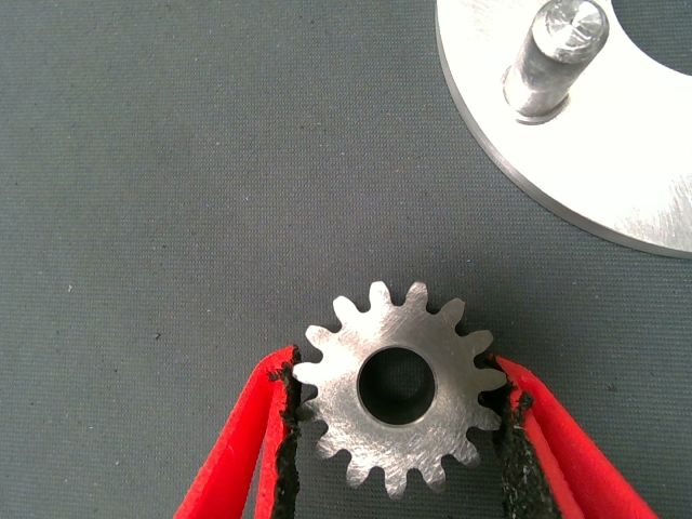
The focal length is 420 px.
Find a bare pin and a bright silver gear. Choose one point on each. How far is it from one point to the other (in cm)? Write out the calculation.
Bare pin: at (551, 53), depth ≈ 7.7 cm
Bright silver gear: at (449, 416), depth ≈ 8.1 cm
Gap across the image ≈ 7.1 cm
Depth gap = 8.1 − 7.7 = 0.4 cm
Total distance = √(gap across the image² + depth gap²) = √(7.1² + 0.4²) = 7.1 cm
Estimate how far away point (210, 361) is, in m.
0.110
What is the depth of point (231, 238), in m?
0.113
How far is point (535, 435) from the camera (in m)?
0.071
